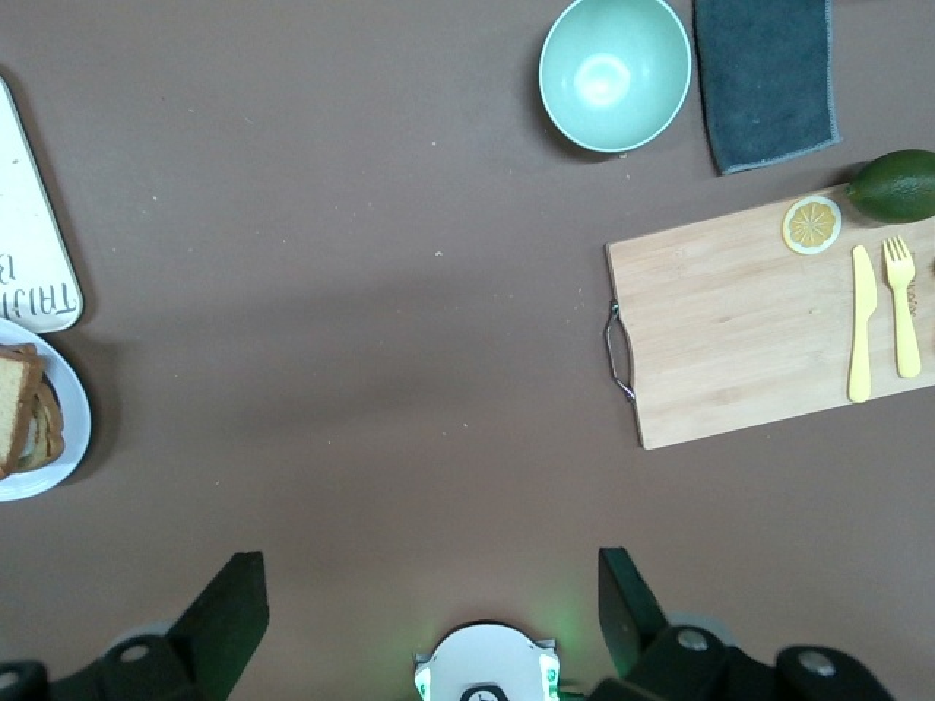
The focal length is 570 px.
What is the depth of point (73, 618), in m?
0.715
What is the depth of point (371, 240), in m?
0.580
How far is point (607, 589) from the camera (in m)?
0.138
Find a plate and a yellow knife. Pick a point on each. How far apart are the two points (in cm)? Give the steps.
Plate: at (24, 485), depth ≈ 61.3 cm
Yellow knife: at (865, 284), depth ≈ 58.8 cm
Difference in the image plane ≈ 92.9 cm
Depth difference = 61.3 - 58.8 = 2.5 cm
Distance = √(difference in the image plane² + depth difference²) = √(92.9² + 2.5²) = 92.9 cm
